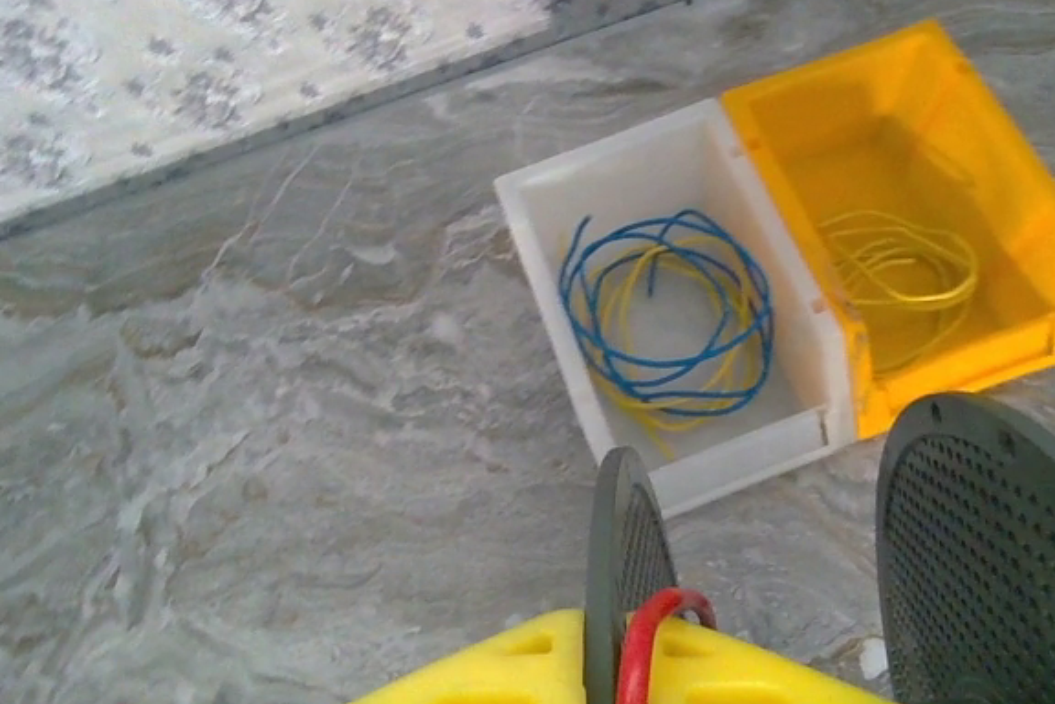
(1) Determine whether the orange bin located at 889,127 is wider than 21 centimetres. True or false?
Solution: false
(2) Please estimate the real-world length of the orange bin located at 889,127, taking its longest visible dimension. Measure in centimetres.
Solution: 18.2 centimetres
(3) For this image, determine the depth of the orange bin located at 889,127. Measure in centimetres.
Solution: 41.9 centimetres
